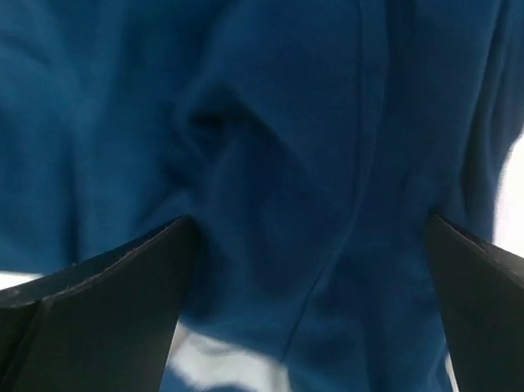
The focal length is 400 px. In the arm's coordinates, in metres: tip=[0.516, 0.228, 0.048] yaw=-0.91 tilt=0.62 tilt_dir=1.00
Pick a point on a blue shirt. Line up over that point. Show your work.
Blue shirt: at (319, 138)
Spot straight below the gripper: (306, 229)
Gap right in the picture ~ 0.006 m
Gap up in the picture ~ 0.035 m
Picture right, in the arm's axes = (cos(yaw), sin(yaw)) = (cos(-0.91), sin(-0.91)) = (0.614, -0.790)
Picture up, in the arm's axes = (-sin(yaw), cos(yaw)) = (0.790, 0.614)
Move = gap right * picture right + gap up * picture up = 0.006 * (0.614, -0.790) + 0.035 * (0.790, 0.614) = (0.031, 0.017) m
Target = tip + move = (0.516, 0.228) + (0.031, 0.017) = (0.547, 0.245) m
Length of the move = sqrt(0.031**2 + 0.017**2) = 0.035 m
Lined up before the move (within 0.02 m)? 0.035 >= 0.02, so no
